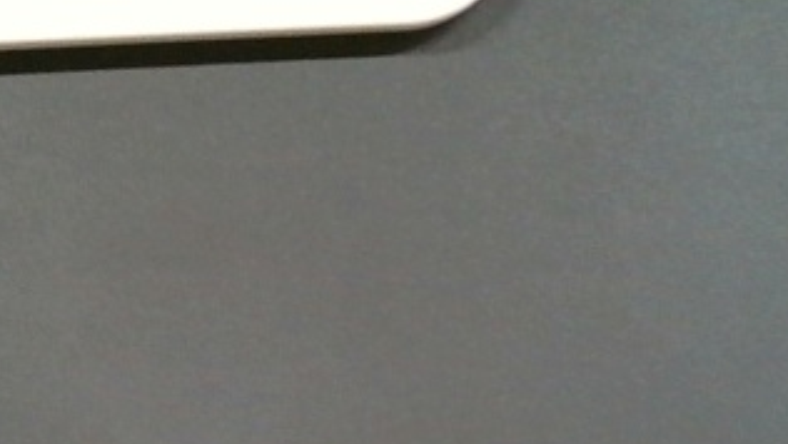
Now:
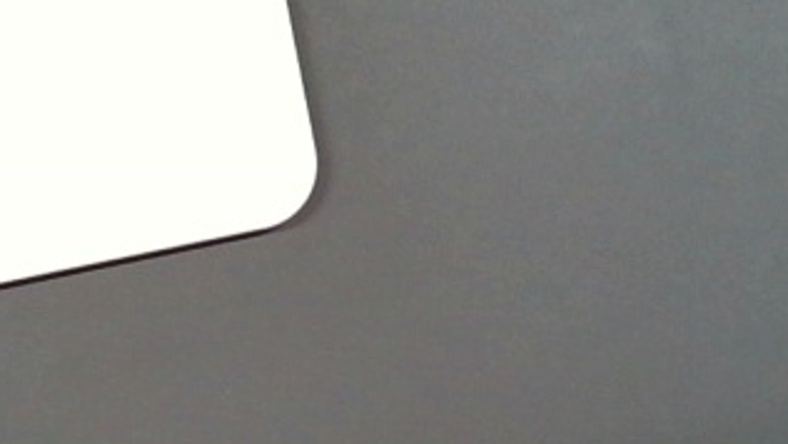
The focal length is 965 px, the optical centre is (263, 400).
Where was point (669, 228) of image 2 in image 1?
out of view
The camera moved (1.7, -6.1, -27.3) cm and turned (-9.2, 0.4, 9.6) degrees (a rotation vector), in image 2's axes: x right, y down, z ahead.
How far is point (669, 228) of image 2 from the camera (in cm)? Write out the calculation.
Same point in image 1: out of view, so can't triangulate
Depth by eye ≈ 53.6 cm
